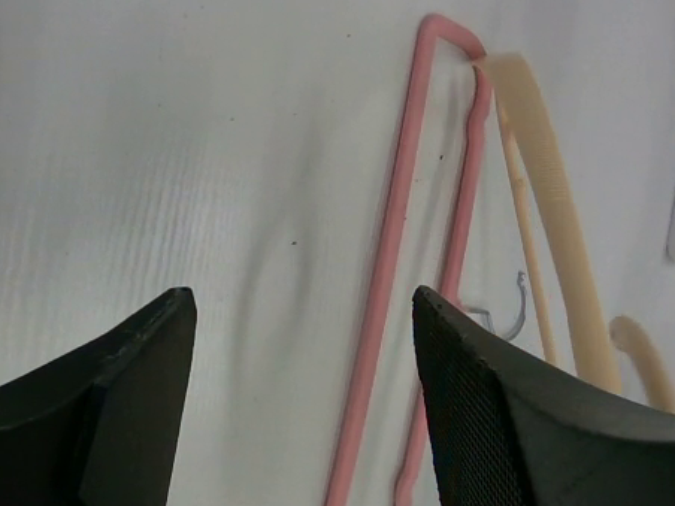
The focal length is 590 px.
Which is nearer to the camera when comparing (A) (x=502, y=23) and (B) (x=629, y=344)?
(A) (x=502, y=23)

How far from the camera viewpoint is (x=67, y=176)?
0.759 feet

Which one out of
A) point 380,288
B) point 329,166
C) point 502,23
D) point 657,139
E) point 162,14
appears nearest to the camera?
point 162,14

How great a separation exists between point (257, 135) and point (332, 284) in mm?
94

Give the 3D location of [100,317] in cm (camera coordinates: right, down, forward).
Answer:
(-10.3, 2.8, 24.8)

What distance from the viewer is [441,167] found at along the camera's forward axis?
1.202 ft

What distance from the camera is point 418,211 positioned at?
0.359 metres

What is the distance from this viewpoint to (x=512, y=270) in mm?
428

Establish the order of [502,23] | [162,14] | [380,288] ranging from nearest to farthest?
[162,14]
[380,288]
[502,23]

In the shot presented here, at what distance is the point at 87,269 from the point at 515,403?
0.680ft

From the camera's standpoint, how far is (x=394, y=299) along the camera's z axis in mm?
358

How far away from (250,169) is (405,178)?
103mm

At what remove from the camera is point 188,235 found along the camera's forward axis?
0.880 feet

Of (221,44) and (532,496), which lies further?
(221,44)

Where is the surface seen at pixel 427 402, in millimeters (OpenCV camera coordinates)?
(20, 34, 135)

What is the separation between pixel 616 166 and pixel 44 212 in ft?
1.452

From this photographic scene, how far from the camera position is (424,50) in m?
0.341

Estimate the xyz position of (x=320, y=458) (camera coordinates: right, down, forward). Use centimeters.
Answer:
(-1.0, 11.7, 33.8)

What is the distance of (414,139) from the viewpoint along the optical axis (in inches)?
13.58

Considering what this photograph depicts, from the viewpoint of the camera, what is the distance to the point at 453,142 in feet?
1.214

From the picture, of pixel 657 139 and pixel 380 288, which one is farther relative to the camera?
pixel 657 139

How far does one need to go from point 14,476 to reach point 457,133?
346mm

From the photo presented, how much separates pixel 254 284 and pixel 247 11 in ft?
0.437
